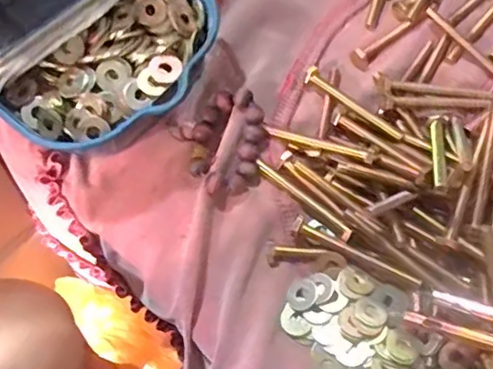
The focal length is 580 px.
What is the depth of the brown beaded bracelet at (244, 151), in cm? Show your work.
Endpoints: (222, 92), (222, 200)
Real span ≈ 9.0 cm
Apparent span = 200 − 92 = 108 px
Depth = focal length × real span ÷ apparent span = 580 × 9.0 ÷ 108 = 48.3 cm
